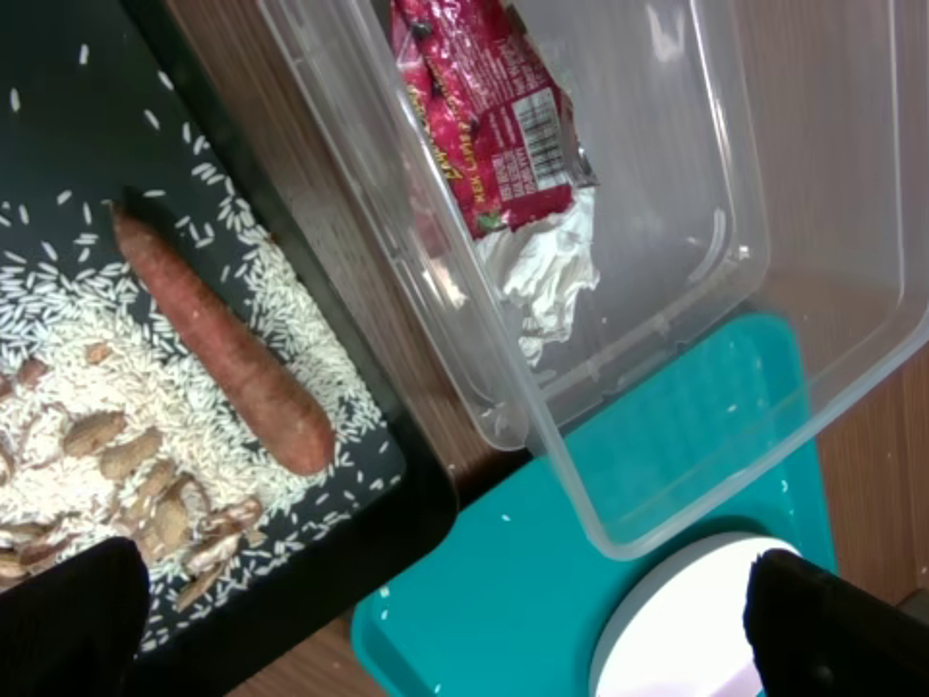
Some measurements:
In the gripper frame, how far must I translate up or down so I'm aligned with the teal tray at (479, 628) (cm)? down by 23.4 cm
aligned with the carrot at (281, 413) within 5 cm? no
In which direction and by how much should the end effector translate sideways to align with the teal tray at (479, 628) (cm)? right by 1.8 cm
How far ahead of your fingertips is the carrot at (281, 413), counting only the way the gripper faces (cm)? 13.9 cm
